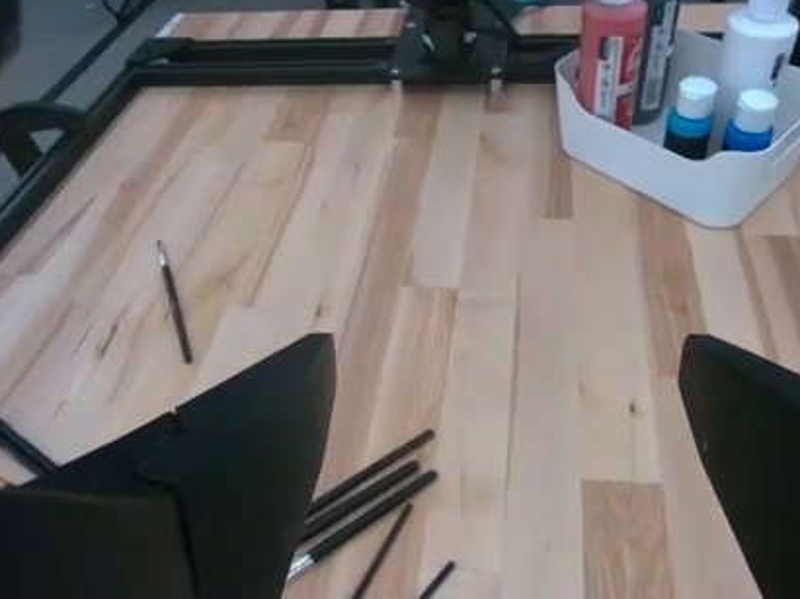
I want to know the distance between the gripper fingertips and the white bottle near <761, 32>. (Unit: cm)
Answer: 42.9 centimetres.
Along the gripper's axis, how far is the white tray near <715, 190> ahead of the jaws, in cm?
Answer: 37.3 centimetres more.
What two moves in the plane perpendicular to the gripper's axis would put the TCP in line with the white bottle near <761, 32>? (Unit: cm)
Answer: The gripper should go 19.9 centimetres right and 5.2 centimetres up.
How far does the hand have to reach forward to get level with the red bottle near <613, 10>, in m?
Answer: 0.422 metres ahead.
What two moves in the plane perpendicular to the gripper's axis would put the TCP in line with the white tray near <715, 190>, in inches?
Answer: Aligning the claw with the white tray near <715, 190> in the gripper frame takes 7.1 inches right and 2.5 inches down.
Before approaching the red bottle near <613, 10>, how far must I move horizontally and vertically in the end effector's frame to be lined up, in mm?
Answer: To line the gripper up with the red bottle near <613, 10> in its own frame, it should move 103 millimetres right and 66 millimetres up.
